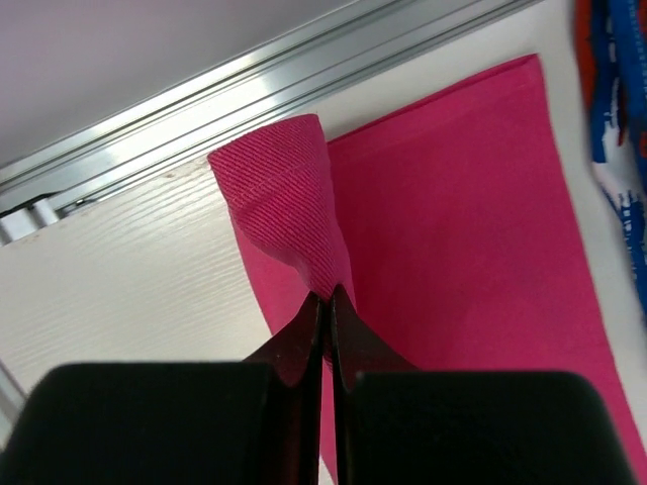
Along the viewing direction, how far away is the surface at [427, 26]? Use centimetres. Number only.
27.5
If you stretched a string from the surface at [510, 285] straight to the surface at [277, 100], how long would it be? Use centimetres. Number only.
22.8
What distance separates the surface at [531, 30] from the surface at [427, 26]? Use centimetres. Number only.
7.3
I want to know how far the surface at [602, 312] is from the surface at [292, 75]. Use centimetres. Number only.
31.3
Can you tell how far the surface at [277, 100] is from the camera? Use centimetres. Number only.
28.1
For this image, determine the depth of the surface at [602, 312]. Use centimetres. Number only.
32.7
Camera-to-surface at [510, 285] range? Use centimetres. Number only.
31.4
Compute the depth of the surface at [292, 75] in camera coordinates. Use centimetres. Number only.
28.0
